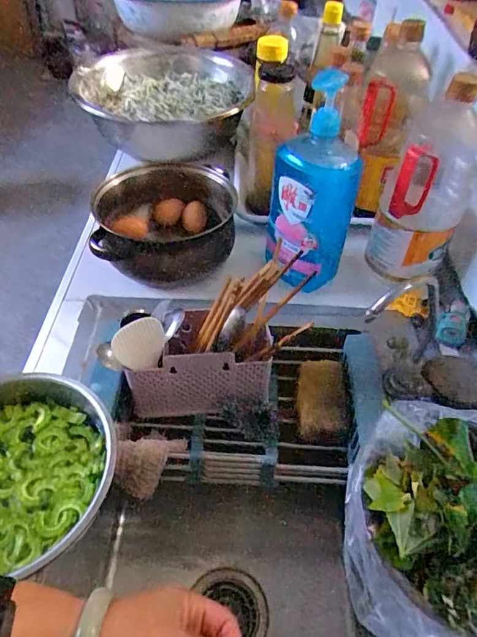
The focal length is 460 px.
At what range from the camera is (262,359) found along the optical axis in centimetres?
55.9

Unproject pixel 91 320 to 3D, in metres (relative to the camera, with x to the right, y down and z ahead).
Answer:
(-0.208, 0.002, 0.650)

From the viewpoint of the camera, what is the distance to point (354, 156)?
1.890 feet

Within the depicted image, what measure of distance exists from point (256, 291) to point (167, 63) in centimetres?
81.0

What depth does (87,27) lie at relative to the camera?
1.302 m

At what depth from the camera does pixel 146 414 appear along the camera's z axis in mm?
624

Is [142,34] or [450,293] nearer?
[450,293]

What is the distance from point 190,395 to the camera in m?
0.603

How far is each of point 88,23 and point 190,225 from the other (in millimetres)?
906

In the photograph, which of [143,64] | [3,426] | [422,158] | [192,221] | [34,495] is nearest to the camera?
[34,495]

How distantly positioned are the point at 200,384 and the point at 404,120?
505 mm

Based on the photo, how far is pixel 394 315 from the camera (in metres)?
0.675

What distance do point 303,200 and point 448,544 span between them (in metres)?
0.408

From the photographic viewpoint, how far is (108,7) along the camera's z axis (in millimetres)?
1189

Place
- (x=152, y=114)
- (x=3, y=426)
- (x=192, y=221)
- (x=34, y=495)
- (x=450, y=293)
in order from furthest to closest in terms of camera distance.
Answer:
(x=152, y=114)
(x=192, y=221)
(x=450, y=293)
(x=3, y=426)
(x=34, y=495)

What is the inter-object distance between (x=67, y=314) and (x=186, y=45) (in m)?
0.728

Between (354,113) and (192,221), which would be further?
(192,221)

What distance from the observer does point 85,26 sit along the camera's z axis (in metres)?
1.315

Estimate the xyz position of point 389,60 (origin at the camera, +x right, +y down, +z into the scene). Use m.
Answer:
(0.220, -0.377, 0.672)

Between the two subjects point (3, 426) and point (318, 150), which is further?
point (318, 150)

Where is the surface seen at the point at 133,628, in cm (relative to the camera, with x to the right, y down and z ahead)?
(-7.4, 21.8, 32.4)

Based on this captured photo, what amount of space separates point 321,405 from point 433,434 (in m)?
0.182

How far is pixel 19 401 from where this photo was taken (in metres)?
0.506
